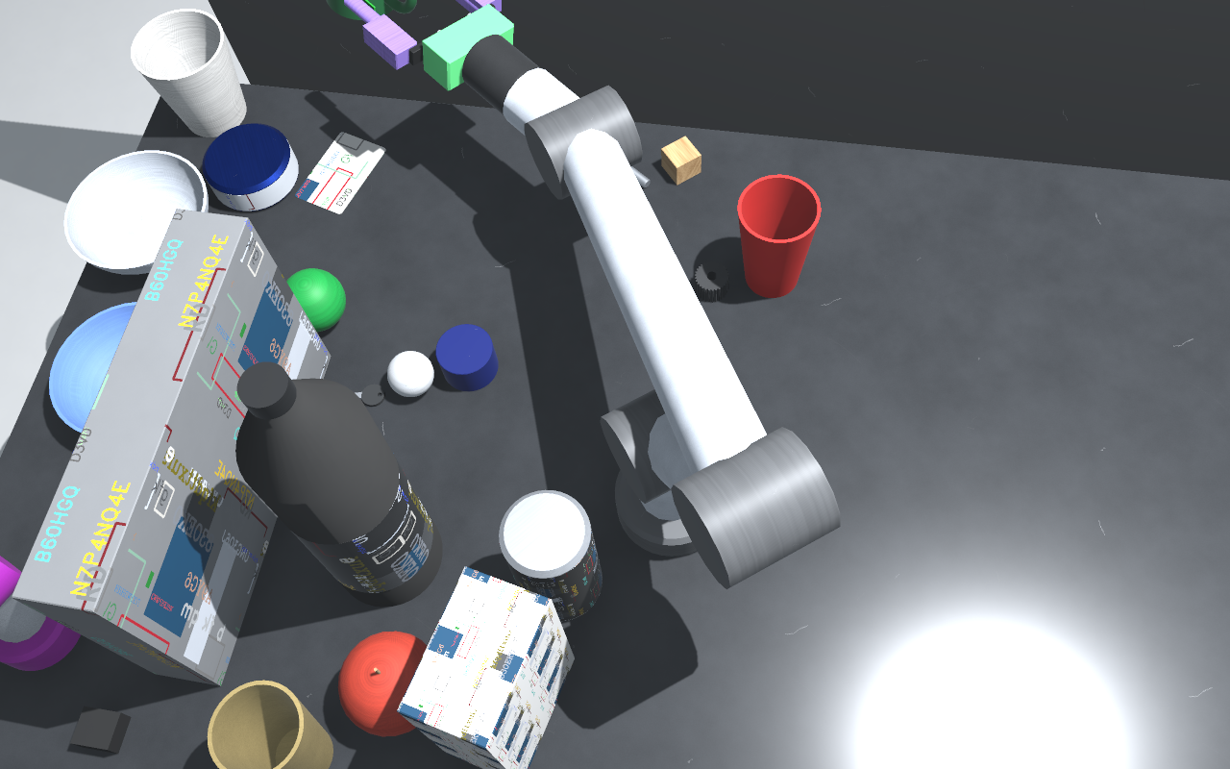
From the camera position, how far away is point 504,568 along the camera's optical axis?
0.930m

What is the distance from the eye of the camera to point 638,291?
79.0 cm

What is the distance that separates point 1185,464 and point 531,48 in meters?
0.770

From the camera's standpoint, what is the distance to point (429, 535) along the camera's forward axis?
0.891 meters

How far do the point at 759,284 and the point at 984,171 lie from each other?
25.4cm

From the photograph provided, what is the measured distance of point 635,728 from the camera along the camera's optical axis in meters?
0.867

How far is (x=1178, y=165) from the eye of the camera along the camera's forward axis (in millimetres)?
1237

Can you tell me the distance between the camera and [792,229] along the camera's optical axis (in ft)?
3.301

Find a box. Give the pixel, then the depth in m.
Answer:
(490, 674), 0.727 m

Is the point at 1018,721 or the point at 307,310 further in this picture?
the point at 307,310

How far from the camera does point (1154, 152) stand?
122.5 cm

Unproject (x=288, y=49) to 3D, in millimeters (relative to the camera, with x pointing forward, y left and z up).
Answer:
(1322, 376, 386)

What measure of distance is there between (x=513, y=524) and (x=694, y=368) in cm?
18.7

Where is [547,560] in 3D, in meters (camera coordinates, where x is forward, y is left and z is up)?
(0.803, 0.047, -0.123)

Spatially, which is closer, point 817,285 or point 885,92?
point 817,285

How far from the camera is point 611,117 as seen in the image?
924 millimetres

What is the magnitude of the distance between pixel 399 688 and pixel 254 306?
0.304 metres

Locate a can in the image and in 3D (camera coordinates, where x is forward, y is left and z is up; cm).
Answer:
(553, 551), at (80.6, 4.4, -11.7)

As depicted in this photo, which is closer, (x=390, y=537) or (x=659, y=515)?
(x=390, y=537)
